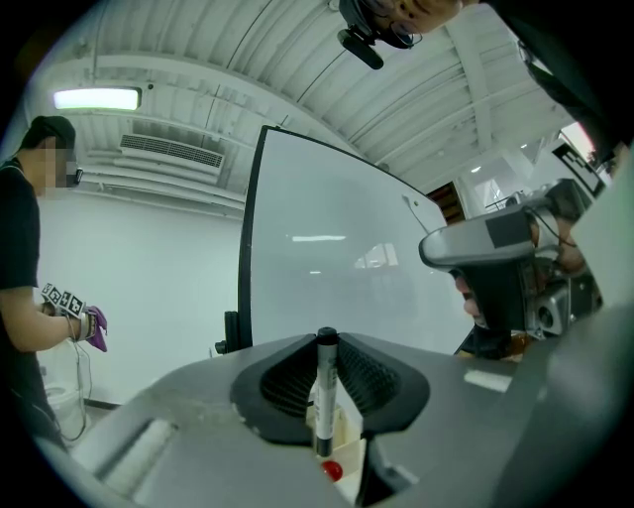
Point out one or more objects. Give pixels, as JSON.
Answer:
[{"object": "small cardboard box", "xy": [349, 434]}, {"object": "red-capped marker", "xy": [333, 470]}]

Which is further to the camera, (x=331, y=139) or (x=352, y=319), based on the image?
(x=331, y=139)

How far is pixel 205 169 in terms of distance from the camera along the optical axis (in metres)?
1.30

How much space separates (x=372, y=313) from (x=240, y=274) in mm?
299

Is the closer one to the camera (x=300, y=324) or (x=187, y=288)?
(x=300, y=324)

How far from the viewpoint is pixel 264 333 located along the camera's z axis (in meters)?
0.22

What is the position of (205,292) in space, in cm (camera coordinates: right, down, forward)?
(-146.8, 46.9, 163.9)

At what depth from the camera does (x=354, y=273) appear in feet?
1.14

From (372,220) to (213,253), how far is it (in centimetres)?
210.5

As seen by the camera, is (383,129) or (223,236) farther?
(223,236)

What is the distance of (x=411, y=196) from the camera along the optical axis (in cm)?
68.1

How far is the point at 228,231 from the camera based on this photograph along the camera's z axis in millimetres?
1966

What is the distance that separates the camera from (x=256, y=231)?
10.72 inches

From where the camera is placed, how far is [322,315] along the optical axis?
279mm

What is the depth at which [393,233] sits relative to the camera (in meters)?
0.48

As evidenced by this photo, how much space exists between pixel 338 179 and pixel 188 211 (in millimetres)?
2421

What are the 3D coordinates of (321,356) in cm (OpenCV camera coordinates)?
(0.2, 7.5, 9.9)

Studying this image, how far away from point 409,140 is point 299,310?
2000 mm
